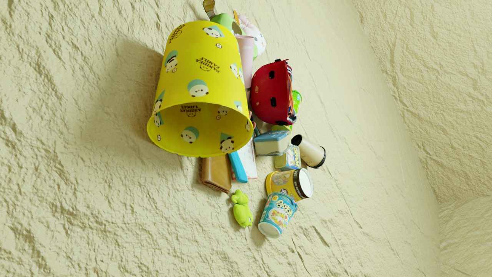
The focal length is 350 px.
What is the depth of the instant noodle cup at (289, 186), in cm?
112.0
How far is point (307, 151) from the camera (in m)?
1.28
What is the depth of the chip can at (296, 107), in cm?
126.2
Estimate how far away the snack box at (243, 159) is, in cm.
102.0
